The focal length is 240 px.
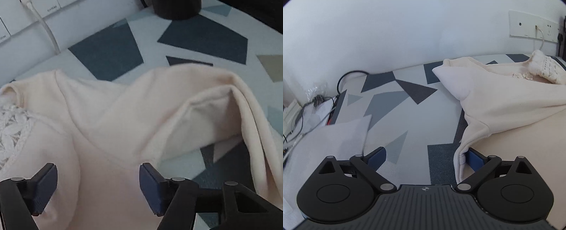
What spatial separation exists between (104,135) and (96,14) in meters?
0.230

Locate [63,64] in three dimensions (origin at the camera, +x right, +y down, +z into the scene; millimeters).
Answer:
(-112, -75, 336)

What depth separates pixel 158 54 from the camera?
1.030 ft

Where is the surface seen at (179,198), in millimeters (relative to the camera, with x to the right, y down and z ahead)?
(14, 29, 82)

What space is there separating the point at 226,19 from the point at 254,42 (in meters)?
0.067

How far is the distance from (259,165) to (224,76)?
75 mm

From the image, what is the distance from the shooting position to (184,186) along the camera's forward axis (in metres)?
0.091

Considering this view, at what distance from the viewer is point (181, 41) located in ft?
1.056

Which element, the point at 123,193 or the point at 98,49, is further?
the point at 98,49

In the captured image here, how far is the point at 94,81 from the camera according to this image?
0.905 feet

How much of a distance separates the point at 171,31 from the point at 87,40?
13.2 cm

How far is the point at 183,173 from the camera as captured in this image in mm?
210

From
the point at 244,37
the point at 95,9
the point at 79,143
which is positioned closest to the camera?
the point at 79,143

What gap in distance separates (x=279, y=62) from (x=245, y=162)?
152 millimetres

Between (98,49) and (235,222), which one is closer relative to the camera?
(235,222)

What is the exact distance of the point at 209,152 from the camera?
0.716 ft

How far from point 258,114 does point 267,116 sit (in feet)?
0.259

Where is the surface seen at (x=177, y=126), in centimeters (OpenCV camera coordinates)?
(2.9, 0.9, 19.2)

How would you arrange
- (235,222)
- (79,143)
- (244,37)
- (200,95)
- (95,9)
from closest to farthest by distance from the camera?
1. (235,222)
2. (200,95)
3. (79,143)
4. (244,37)
5. (95,9)

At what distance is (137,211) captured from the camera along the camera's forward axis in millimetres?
187

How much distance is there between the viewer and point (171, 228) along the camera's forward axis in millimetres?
64

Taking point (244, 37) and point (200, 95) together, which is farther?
point (244, 37)

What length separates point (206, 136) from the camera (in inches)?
8.30
